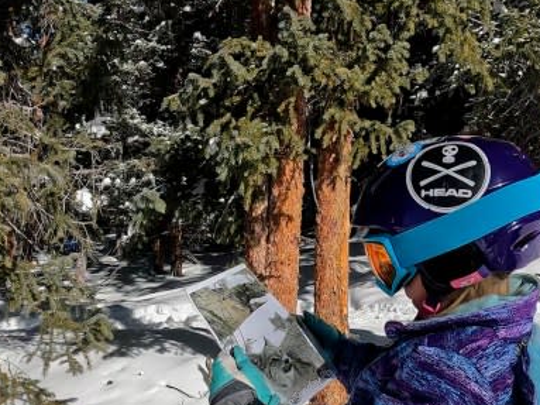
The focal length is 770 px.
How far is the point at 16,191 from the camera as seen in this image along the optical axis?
6.14m

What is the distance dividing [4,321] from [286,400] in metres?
11.7

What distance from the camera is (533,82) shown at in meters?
9.25

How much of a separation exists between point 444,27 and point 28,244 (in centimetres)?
449

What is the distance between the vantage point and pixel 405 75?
793 centimetres

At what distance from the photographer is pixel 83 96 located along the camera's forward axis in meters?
9.73

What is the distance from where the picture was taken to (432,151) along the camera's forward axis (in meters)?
1.95

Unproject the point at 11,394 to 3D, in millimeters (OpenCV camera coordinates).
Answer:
(-2024, 1532, 6362)

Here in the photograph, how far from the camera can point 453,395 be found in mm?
1643

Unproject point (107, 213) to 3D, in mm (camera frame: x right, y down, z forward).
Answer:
(-2868, 229, 14471)

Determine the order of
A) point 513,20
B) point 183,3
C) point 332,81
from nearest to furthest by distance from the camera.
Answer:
point 332,81 < point 513,20 < point 183,3

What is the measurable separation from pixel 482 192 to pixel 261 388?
740 mm

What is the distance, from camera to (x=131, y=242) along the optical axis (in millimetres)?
13359

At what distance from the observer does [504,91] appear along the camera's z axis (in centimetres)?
991

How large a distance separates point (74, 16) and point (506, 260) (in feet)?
27.0

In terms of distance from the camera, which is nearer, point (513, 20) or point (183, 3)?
point (513, 20)

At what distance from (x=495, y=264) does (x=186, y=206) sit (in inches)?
308

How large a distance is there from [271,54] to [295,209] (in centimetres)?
148

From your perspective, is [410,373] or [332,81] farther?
[332,81]

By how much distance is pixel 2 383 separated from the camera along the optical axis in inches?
255

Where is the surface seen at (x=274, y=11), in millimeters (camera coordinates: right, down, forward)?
(65, -1832, 7721)

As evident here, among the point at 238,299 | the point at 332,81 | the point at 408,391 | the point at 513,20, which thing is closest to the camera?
the point at 408,391

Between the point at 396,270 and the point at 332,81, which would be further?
the point at 332,81
